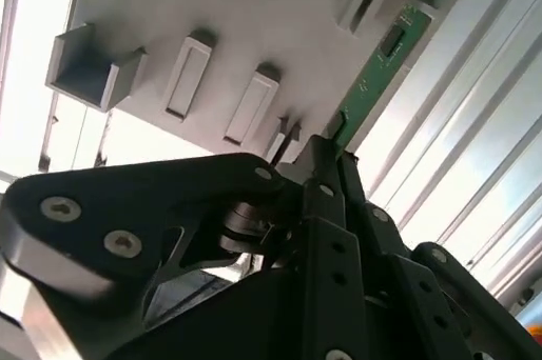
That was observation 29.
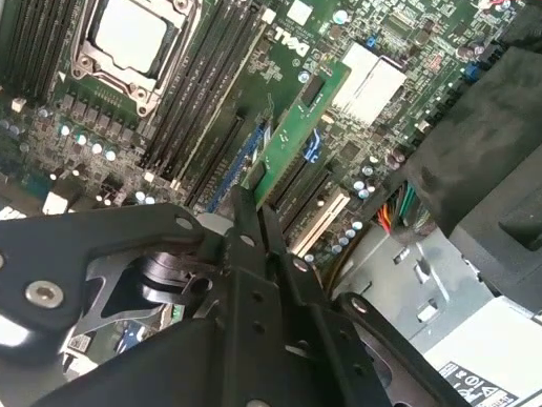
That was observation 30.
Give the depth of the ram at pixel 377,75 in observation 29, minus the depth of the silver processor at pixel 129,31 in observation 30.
-132 mm
